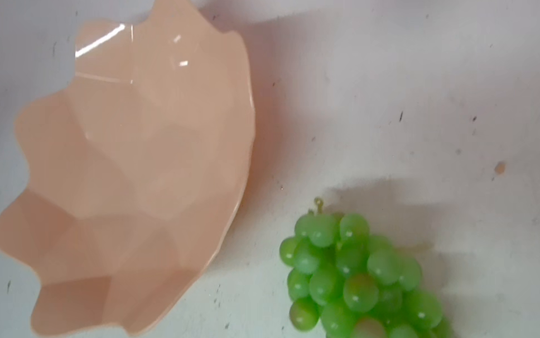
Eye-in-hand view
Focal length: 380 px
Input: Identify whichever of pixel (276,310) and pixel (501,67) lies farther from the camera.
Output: Pixel (276,310).
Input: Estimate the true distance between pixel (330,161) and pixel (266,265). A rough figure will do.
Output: 9 cm.
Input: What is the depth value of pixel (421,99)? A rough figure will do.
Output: 26 cm.
